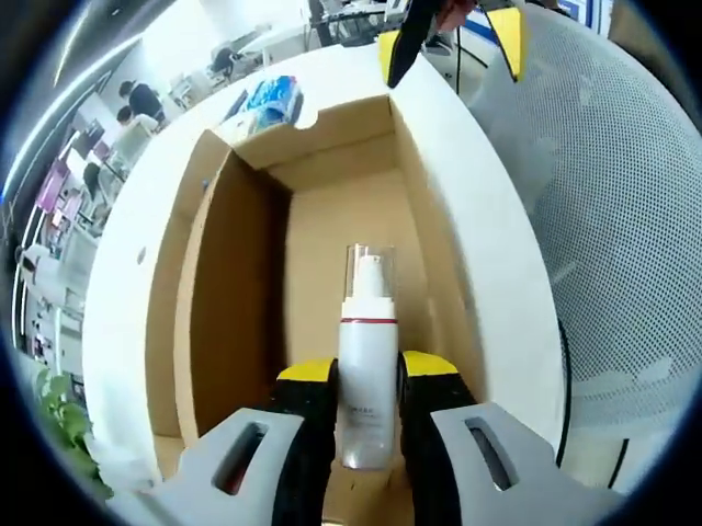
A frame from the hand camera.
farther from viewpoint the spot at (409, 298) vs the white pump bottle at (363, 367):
The spot at (409, 298)
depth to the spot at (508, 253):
18 cm
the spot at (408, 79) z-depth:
33 cm
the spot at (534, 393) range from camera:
13 cm
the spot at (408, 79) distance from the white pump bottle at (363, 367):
45 cm
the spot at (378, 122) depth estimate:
18 cm
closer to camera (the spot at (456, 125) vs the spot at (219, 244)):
The spot at (219, 244)
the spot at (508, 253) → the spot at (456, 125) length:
19 cm
